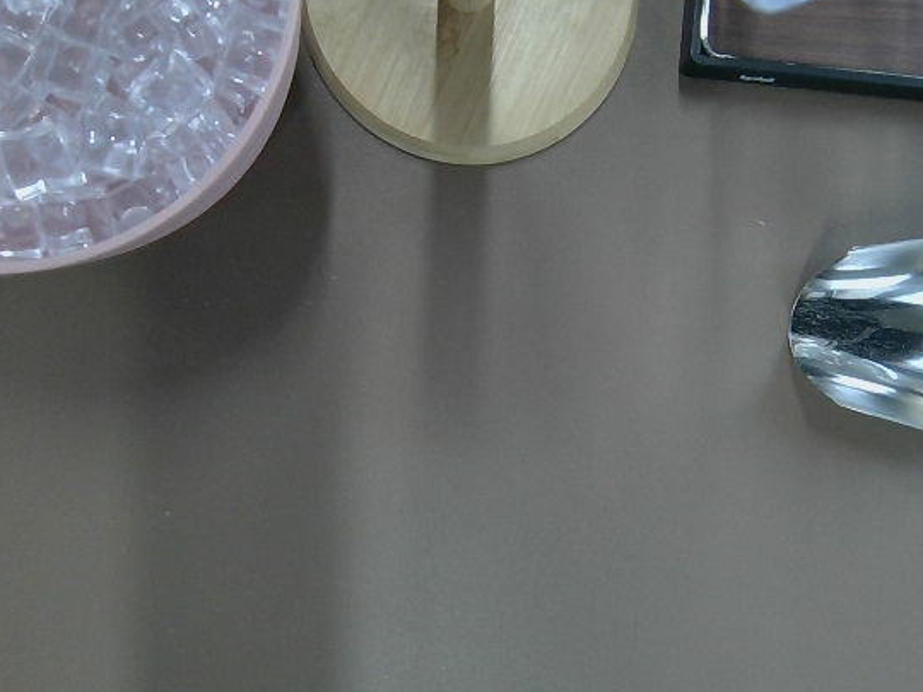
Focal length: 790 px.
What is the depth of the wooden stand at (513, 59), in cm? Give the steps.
Physical size ≈ 13.8 cm
Opposite edges: (313, 59), (624, 59)
Size in the image = 624 − 313 = 311 px
Distance = focal length × physical size / size in the image = 790 × 13.8 / 311 = 35.1 cm
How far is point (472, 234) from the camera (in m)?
0.360
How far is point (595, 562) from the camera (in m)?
0.364
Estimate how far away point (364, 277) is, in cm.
35.7
